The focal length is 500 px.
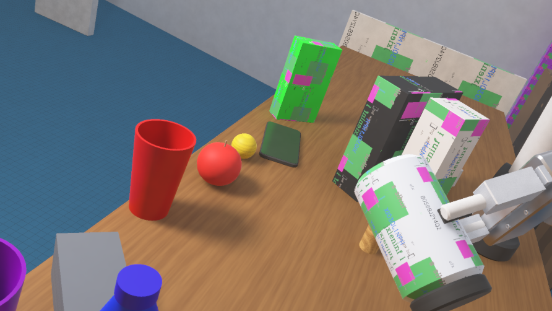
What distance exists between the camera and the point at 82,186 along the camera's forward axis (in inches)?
75.81

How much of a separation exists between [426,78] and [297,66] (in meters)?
0.250

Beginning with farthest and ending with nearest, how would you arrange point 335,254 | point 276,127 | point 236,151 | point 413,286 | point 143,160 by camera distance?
point 276,127 > point 236,151 > point 335,254 > point 143,160 > point 413,286

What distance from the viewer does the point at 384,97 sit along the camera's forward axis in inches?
30.55

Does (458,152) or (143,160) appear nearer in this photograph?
(143,160)

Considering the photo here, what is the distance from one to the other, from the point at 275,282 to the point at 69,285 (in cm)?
25.1

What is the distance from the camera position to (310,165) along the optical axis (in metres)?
0.901

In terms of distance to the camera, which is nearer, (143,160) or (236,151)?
(143,160)

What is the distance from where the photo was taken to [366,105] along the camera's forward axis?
0.804 meters

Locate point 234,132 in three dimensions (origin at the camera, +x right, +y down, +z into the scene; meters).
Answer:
(-0.076, -0.042, 0.919)

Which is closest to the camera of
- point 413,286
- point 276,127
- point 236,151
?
point 413,286

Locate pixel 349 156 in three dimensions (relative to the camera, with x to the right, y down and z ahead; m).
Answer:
(0.124, 0.002, 0.839)

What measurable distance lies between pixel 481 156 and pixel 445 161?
565mm

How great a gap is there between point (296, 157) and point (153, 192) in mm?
348

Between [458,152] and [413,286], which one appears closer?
[413,286]

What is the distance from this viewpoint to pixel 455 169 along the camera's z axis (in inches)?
30.04

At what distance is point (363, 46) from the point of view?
69.64 inches

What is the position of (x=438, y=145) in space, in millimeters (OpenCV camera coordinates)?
(239, -15, 730)

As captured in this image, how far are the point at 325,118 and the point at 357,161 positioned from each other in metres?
0.316

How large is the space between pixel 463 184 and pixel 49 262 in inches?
32.40

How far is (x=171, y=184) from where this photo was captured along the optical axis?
608 millimetres

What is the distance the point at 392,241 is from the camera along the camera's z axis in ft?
1.375

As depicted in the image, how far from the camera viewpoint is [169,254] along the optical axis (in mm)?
588
